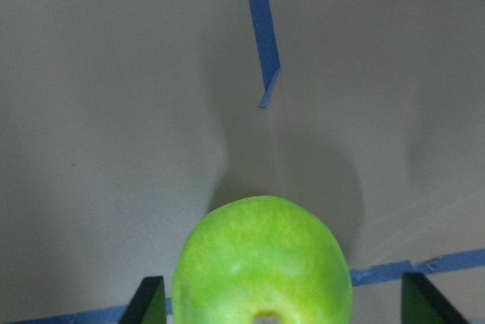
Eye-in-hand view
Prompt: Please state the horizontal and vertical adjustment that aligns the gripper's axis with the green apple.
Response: left 8 millimetres; up 10 millimetres

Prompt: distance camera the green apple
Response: 157 millimetres

